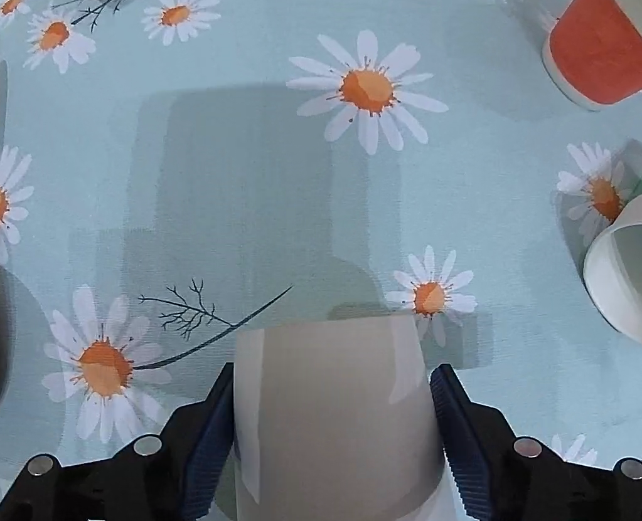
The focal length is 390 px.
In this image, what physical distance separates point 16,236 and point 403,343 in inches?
6.44

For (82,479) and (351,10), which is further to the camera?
(351,10)

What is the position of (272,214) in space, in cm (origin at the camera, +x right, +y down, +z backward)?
(-1.8, -1.7, -14.3)

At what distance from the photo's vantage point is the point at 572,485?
6.1cm

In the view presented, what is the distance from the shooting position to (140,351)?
0.431 ft

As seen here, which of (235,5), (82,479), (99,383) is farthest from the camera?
(235,5)

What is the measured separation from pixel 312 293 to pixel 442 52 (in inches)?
5.09

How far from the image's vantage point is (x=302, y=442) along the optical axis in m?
0.088

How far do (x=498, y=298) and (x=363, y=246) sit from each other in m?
0.060

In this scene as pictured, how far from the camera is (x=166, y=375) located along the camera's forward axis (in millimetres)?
131

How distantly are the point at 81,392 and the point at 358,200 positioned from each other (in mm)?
134

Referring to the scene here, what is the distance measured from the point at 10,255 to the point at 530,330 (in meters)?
0.229

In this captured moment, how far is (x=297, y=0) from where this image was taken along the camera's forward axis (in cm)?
15.9

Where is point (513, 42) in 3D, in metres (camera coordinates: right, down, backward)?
(0.103, -0.120, -0.168)

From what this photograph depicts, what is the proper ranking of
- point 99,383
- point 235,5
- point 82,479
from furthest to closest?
point 235,5 > point 99,383 > point 82,479

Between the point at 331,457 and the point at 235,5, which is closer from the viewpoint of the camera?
the point at 331,457

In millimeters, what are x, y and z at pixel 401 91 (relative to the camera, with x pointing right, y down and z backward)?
(35, -74, -155)

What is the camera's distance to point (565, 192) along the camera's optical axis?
0.157m

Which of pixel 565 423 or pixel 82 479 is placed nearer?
pixel 82 479

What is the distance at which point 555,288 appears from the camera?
0.150m

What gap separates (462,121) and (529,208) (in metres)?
0.049

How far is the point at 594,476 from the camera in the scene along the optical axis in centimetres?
6.2

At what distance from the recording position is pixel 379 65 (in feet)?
0.513
